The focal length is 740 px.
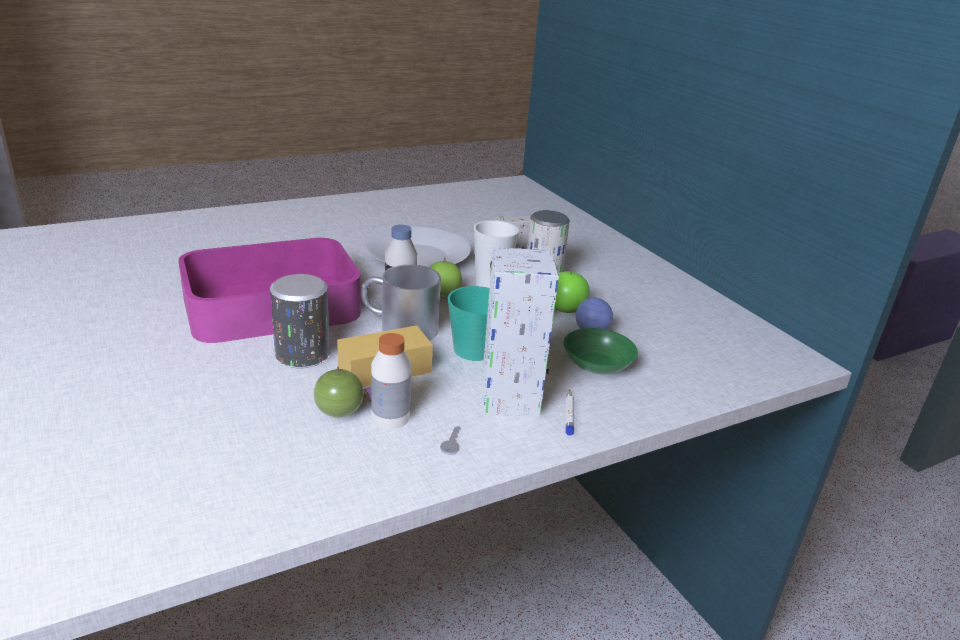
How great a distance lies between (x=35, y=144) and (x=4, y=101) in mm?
212

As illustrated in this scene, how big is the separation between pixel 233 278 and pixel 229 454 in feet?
1.399

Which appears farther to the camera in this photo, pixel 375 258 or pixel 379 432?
pixel 375 258

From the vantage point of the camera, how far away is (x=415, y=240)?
139.2 centimetres

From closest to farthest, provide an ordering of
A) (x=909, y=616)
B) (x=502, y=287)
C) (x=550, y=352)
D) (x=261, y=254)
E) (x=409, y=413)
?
(x=502, y=287), (x=409, y=413), (x=550, y=352), (x=261, y=254), (x=909, y=616)

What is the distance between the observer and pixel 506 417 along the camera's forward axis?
940mm

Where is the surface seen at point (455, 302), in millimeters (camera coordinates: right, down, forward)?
(-35, -25, 1062)

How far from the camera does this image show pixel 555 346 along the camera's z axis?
1103mm

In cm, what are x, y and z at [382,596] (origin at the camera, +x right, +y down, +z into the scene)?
(-19.7, 55.9, 149.7)

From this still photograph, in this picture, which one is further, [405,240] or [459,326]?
[405,240]

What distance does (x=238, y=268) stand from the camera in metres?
1.186

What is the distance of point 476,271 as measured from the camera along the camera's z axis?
1.222 metres

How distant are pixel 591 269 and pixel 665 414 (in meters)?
0.441

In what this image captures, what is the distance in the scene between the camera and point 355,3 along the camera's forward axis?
12.304ft

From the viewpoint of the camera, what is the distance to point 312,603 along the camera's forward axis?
57.88 inches

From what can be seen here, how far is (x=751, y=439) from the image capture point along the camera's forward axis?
51.18 inches

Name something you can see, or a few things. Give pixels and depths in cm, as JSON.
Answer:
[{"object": "can", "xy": [300, 320], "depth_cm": 96.5}, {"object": "mug", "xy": [407, 301], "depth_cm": 104.5}]

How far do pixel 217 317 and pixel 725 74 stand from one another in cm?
88.1
